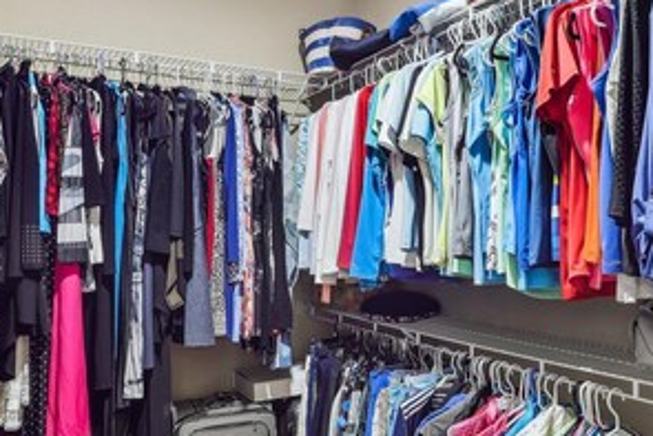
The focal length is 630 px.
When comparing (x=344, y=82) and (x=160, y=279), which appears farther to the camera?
(x=344, y=82)

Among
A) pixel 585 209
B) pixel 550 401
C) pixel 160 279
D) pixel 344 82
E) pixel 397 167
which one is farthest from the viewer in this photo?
pixel 344 82

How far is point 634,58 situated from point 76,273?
6.46 ft

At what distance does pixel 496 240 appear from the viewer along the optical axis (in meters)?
1.67

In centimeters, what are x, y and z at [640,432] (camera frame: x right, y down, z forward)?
(93, 63, 179)

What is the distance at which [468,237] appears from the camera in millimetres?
1804

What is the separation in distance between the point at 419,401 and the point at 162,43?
2053 mm

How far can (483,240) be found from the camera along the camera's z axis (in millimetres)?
1746

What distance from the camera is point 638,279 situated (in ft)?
4.39

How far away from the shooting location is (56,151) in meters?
2.40

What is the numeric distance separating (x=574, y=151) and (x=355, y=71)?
4.83 ft

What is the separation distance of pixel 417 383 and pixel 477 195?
696mm

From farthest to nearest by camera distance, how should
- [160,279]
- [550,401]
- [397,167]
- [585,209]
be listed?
1. [160,279]
2. [397,167]
3. [550,401]
4. [585,209]

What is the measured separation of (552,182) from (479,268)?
331 millimetres

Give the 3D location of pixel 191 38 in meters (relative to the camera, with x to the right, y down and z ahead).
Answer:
(-0.64, -0.86, 3.10)

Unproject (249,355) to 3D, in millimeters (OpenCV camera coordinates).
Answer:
(-368, 672, 3100)

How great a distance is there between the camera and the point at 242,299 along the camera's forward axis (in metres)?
2.63

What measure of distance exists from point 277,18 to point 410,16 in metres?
1.15

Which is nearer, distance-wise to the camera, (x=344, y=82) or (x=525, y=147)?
(x=525, y=147)

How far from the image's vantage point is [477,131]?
5.85 ft

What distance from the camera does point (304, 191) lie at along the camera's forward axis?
2667mm

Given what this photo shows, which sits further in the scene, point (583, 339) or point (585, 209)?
point (583, 339)

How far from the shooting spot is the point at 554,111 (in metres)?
1.54
